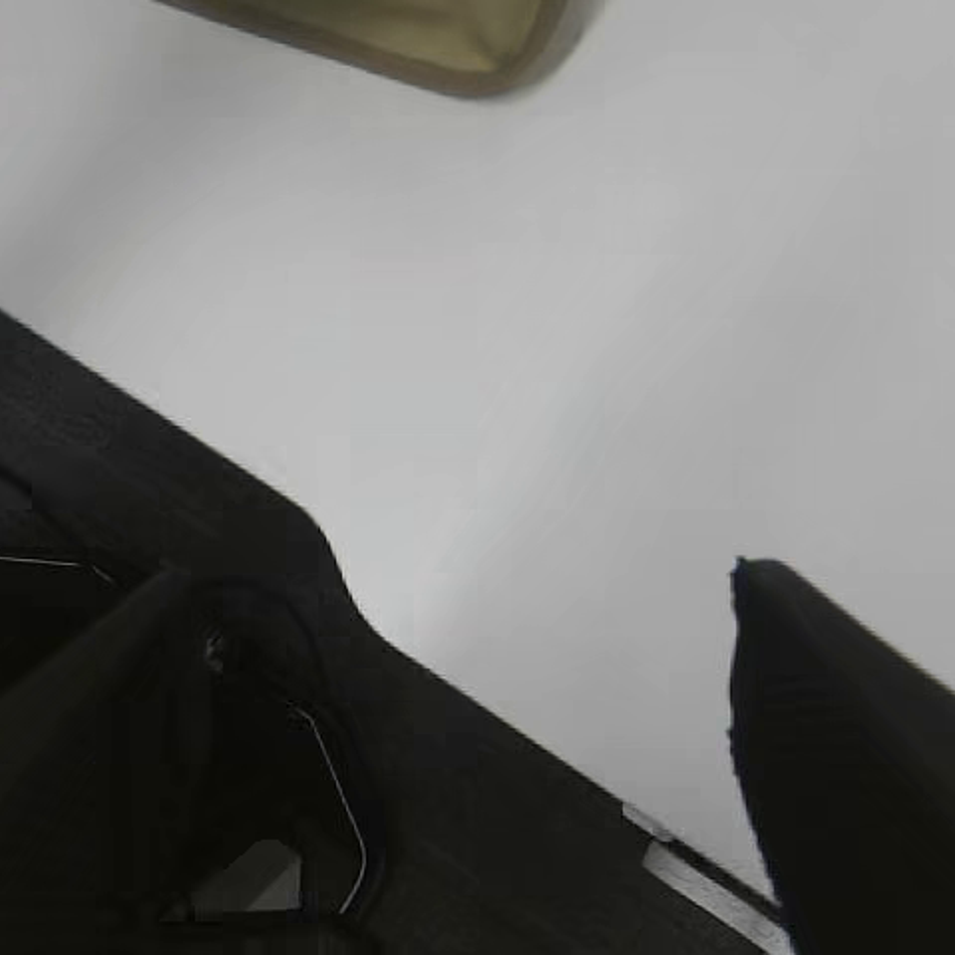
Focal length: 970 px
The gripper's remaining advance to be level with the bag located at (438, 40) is 13.5 in.
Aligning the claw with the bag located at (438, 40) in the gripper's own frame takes 0.3 in left and 2.2 in up.
